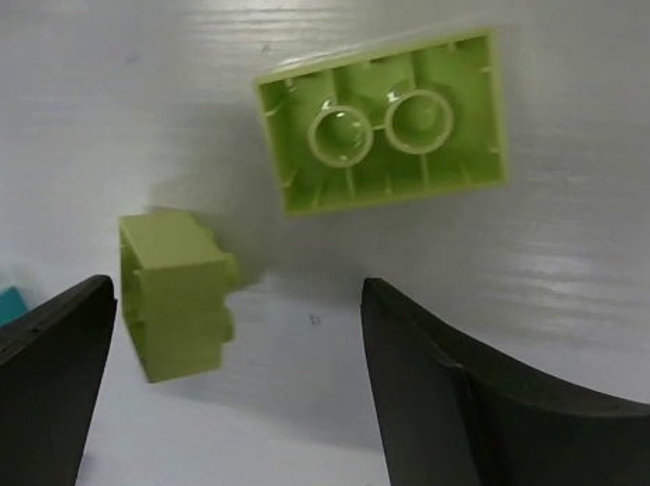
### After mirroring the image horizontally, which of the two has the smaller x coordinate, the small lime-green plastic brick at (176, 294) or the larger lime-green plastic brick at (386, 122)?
The larger lime-green plastic brick.

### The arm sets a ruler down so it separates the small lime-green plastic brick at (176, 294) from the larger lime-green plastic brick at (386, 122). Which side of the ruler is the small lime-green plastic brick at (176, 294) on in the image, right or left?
Left.

